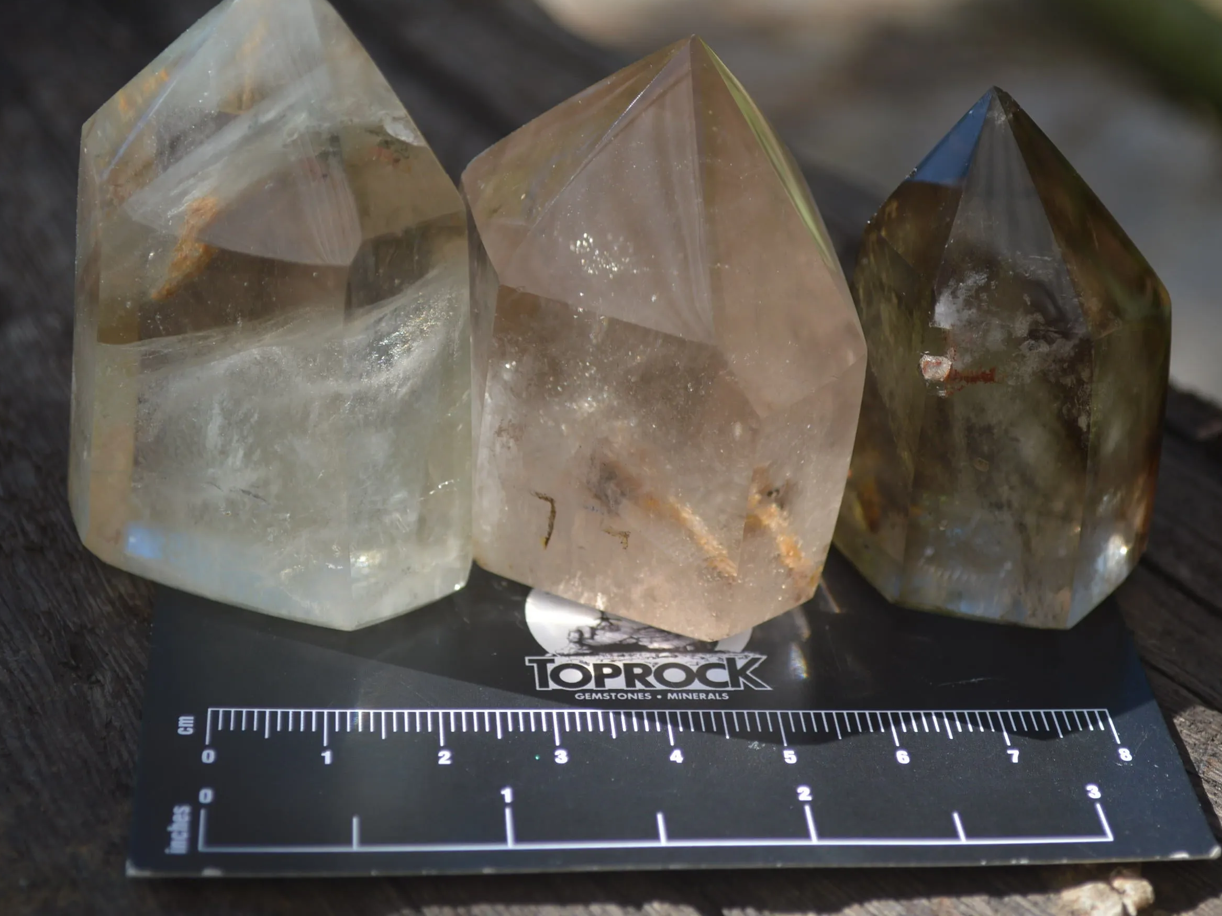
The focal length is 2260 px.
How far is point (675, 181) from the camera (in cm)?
20.1
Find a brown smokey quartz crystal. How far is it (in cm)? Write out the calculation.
Location: (659, 354)
Edges: (636, 66), (683, 633)
Apparent size = √((683 - 636)² + (633 - 66)²) = 569 px
True size ≈ 5.1 cm
Distance = focal length · true size / apparent size = 2260 · 5.1 / 569 = 20.3 cm
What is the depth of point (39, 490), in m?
0.226
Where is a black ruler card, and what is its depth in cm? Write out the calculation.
Location: (647, 741)
Edges: (143, 741), (1175, 749)
Apparent size = √((1175 - 143)² + (749 - 741)²) = 1032 px
True size ≈ 9.2 cm
Distance = focal length · true size / apparent size = 2260 · 9.2 / 1032 = 20.1 cm
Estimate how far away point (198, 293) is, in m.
0.198
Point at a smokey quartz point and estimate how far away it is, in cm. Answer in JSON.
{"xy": [272, 324], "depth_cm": 19.9}
